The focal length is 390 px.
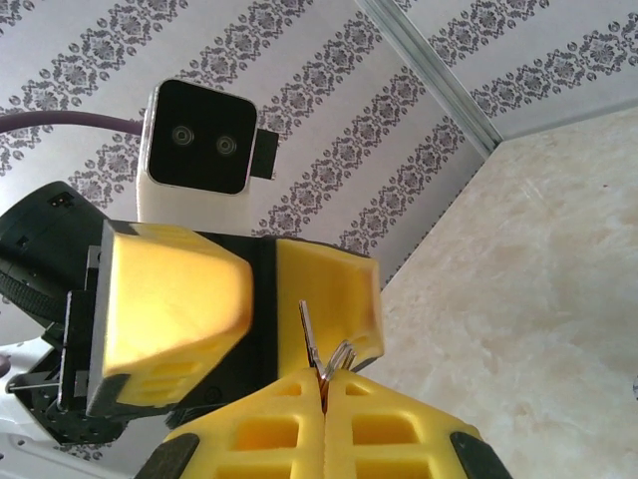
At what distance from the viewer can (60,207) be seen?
20.3 centimetres

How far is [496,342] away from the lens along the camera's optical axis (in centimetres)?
42.3

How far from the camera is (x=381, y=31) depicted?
0.762 metres

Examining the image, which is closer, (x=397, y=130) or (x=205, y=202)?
(x=205, y=202)

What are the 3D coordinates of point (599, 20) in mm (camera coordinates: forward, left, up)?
(524, -378, 301)

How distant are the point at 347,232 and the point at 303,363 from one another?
25.06 inches

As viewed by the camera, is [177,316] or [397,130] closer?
[177,316]

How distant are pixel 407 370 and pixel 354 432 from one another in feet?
1.528

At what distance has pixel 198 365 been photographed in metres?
0.098

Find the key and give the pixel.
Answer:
(306, 324)

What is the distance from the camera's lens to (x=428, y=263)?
0.653 m

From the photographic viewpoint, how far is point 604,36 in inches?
21.02

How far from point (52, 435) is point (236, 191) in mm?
215

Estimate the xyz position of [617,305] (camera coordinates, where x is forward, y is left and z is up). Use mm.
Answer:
(348, -268, -56)

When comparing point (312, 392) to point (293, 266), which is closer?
point (312, 392)

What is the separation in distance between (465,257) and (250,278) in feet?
1.799

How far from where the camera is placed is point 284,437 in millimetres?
72

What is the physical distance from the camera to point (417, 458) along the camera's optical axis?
58 mm
